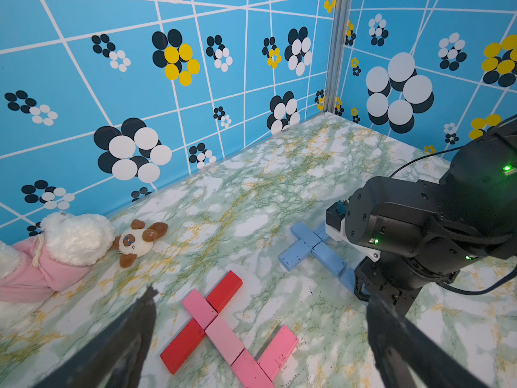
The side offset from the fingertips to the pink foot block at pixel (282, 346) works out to 37 millimetres to the right.
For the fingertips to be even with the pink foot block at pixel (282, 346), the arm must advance 118 millimetres.
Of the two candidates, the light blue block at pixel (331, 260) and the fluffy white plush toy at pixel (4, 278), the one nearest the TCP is the light blue block.
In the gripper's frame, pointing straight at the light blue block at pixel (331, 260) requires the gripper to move down.
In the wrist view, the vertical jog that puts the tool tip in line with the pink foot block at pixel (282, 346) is 254 millimetres down.
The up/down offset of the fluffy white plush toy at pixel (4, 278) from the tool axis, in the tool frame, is 166 millimetres down.
